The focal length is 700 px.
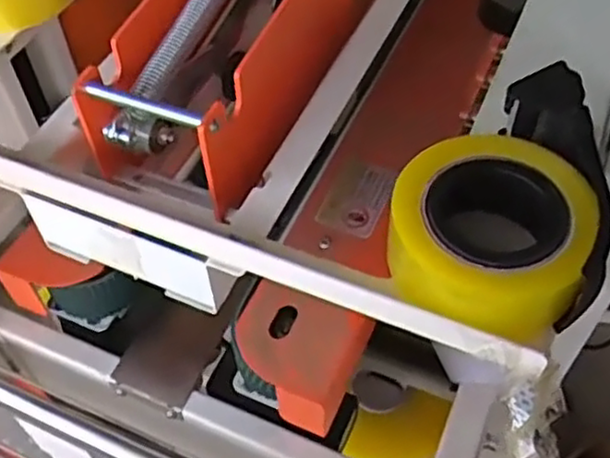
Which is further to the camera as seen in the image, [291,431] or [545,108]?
[291,431]

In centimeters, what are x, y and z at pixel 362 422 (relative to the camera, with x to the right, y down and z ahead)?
(8.2, 27.7, 100.4)

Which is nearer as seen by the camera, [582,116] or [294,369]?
[582,116]

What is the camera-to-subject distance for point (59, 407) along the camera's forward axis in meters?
0.60

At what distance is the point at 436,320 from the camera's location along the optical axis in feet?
1.24

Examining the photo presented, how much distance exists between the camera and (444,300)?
14.76 inches

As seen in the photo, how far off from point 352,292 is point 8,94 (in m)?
0.51

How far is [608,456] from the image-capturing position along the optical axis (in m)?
1.13

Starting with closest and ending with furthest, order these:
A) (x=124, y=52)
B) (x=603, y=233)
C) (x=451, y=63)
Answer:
(x=603, y=233), (x=124, y=52), (x=451, y=63)

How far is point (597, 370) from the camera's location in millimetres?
1541

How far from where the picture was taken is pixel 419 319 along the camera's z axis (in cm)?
38.3

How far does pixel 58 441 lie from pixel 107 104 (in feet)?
0.97

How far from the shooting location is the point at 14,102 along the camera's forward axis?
2.409ft

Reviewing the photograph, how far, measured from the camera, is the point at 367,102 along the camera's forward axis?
0.71 meters

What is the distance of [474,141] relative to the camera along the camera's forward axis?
1.352 feet

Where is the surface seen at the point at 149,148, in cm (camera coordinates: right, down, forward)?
(-11.2, -5.8, 50.1)

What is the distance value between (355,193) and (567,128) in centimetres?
23.9

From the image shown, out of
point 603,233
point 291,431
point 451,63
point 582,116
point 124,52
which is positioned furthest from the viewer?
point 451,63

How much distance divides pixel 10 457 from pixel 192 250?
284 mm

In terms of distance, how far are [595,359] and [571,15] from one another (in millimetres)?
1137

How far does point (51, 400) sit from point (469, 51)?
0.55 m

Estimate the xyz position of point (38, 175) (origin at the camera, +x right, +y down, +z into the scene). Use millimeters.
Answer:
(-175, -35, 455)

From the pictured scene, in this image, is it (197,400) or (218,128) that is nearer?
(218,128)
